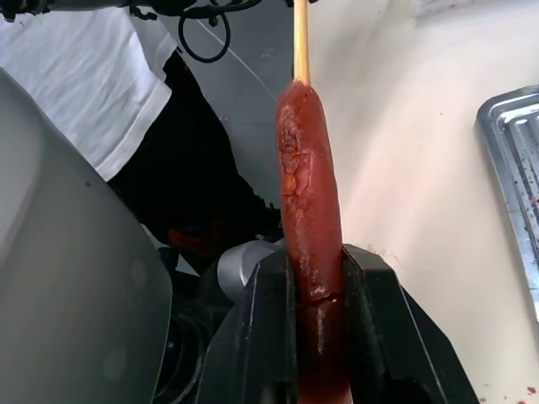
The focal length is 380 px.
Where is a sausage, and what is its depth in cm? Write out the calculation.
Pixel: (307, 210)
Edges: (287, 251), (342, 246)
Apparent size = sqrt((342 - 287)^2 + (251 - 246)^2) = 55 px
True size: about 1.3 cm
Depth = focal length * true size / apparent size = 380 * 1.3 / 55 = 9.0 cm
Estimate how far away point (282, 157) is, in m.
0.089
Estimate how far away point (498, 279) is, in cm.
22.4
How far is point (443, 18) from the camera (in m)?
0.346
